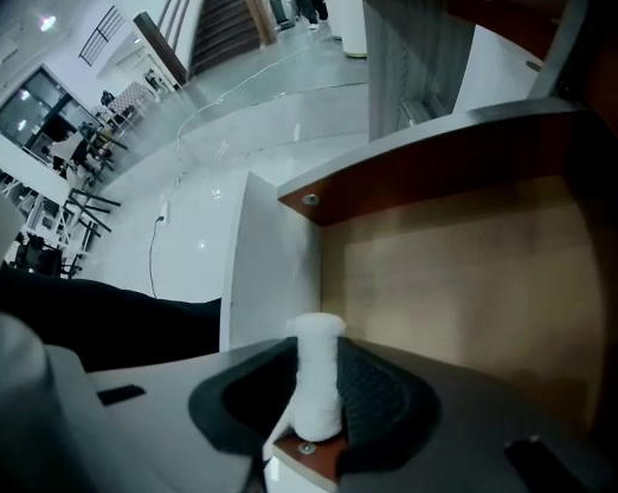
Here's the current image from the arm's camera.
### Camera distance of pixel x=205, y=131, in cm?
About 91.3 centimetres

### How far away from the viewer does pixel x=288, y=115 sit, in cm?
About 84.4 centimetres

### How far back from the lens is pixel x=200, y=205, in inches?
About 39.2 inches

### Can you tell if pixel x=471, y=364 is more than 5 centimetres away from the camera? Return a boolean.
True

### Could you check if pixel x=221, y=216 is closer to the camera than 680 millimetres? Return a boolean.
False

